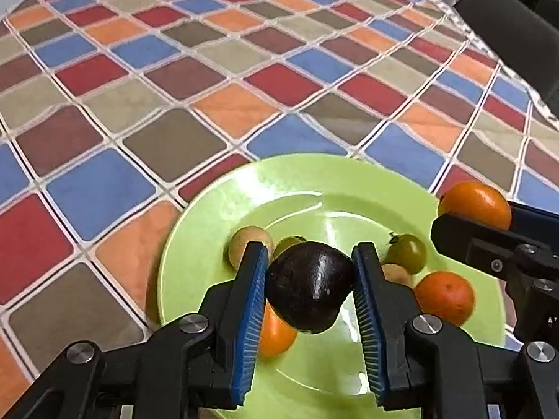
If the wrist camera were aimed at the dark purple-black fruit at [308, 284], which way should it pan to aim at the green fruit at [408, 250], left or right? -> right
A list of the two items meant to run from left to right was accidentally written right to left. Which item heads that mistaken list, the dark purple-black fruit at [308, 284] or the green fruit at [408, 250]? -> the green fruit
